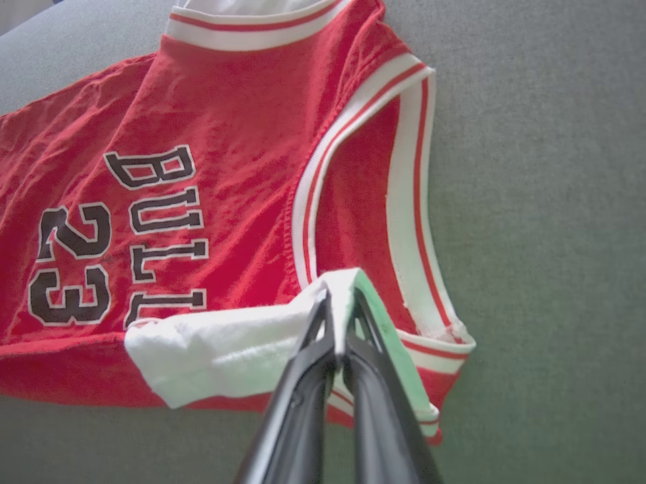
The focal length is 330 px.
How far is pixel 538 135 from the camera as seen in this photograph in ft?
0.562

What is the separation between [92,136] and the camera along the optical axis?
0.262 meters

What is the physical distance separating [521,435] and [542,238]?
0.096 m

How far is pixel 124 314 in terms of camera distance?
22.8 centimetres

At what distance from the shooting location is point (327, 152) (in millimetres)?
186

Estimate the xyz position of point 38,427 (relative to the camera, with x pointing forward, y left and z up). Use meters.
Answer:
(0.254, 0.221, -0.144)

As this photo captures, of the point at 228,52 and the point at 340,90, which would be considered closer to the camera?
the point at 340,90

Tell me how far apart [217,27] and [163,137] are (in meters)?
0.084

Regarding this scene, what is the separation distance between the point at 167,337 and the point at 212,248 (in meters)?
0.085

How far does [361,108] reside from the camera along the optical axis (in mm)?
179

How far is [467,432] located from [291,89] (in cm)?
21.9

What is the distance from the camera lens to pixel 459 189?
6.98 inches

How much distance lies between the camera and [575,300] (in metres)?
0.153

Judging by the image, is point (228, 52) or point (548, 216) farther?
point (228, 52)

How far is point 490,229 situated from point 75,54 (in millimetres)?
396

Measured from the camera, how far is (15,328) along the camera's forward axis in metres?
0.260

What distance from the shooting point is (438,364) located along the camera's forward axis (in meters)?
0.156

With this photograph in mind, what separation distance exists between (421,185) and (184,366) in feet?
0.472

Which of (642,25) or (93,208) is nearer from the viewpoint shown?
(642,25)

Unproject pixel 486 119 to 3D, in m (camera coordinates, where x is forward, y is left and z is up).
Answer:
(0.181, -0.090, 0.068)

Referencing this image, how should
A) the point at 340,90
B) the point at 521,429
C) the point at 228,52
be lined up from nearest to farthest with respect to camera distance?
the point at 521,429, the point at 340,90, the point at 228,52

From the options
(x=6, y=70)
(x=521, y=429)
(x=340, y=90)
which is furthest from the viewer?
(x=6, y=70)

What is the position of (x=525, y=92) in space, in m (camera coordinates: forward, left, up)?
(0.178, -0.111, 0.082)
